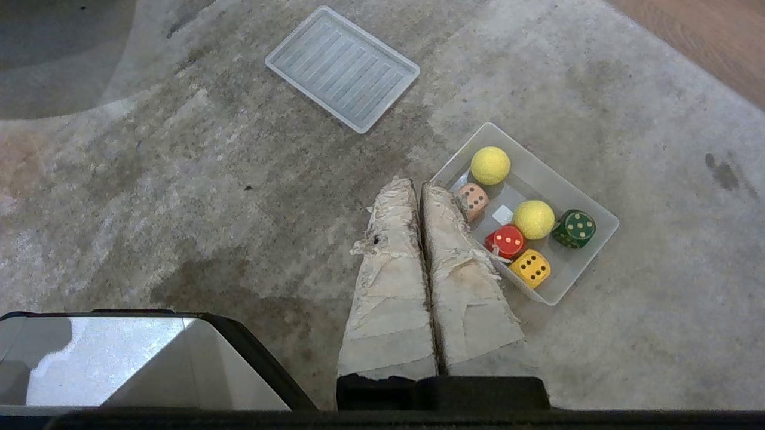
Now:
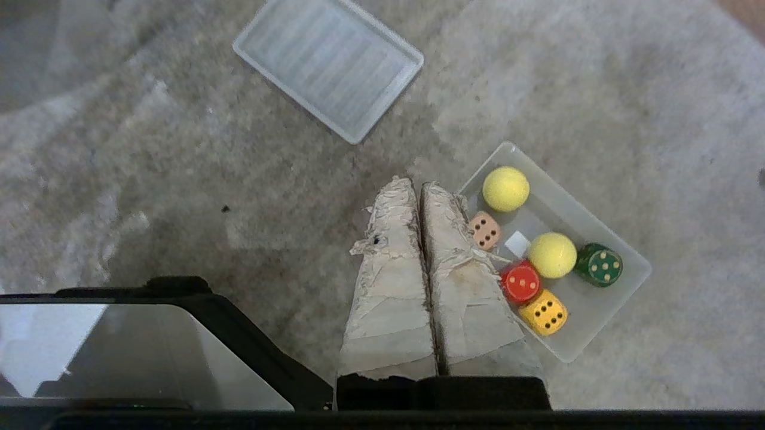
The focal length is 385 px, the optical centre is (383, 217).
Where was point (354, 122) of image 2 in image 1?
[361, 118]
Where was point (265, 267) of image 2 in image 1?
[279, 237]
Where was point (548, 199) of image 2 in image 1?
[529, 174]
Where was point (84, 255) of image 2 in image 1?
[119, 227]
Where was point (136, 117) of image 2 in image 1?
[179, 115]
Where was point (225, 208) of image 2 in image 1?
[247, 187]
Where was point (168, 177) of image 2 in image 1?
[201, 162]
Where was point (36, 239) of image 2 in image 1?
[78, 214]
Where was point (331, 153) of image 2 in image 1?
[342, 143]
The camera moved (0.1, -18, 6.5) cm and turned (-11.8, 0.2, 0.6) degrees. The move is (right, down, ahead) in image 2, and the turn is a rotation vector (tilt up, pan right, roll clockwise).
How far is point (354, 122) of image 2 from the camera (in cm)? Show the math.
Same point in image 1: (361, 118)
Lens distortion: small
Corrected for the turn = (361, 118) rotated by (11.8, -0.2, -0.6) degrees = (356, 28)
Shift in y = 28 - 122 = -94 px
Pixels from centre = 28 - 217 = -189 px
Depth = (focal length × move down - pixels from centre × move ahead) / shift = (385 × (-18) - (-189) × 6.5) / (-94) = (-6930 - (-1228.5)) / (-94) = -5701.5 / (-94) = 60.7 cm
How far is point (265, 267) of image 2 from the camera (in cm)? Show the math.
Same point in image 1: (279, 237)
Lens distortion: small
Corrected for the turn = (279, 237) rotated by (11.8, -0.2, -0.6) degrees = (276, 158)
Shift in y = 158 - 267 = -109 px
Pixels from centre = 158 - 217 = -59 px
Depth = (focal length × move down - pixels from centre × move ahead) / shift = (385 × (-18) - (-59) × 6.5) / (-109) = (-6930 - (-383.5)) / (-109) = -6546.5 / (-109) = 60.1 cm
